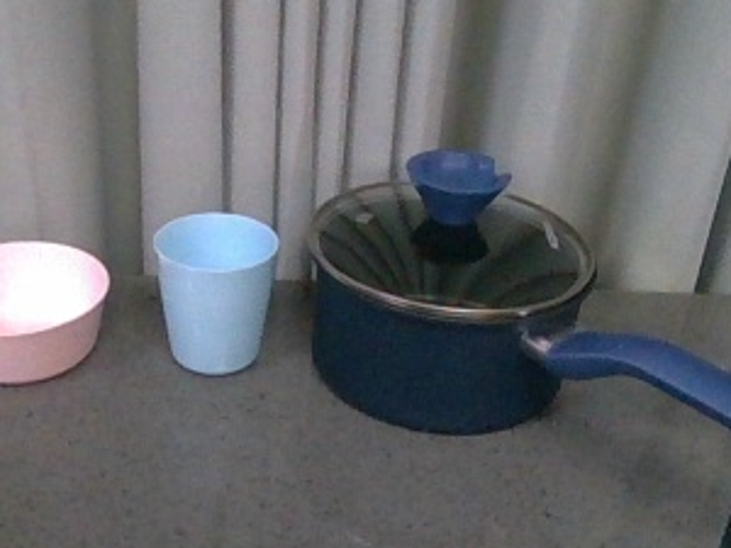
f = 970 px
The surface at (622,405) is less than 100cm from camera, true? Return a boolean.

true

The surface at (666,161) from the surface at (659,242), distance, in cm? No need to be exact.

~6cm

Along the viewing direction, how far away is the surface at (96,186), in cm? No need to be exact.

~68cm

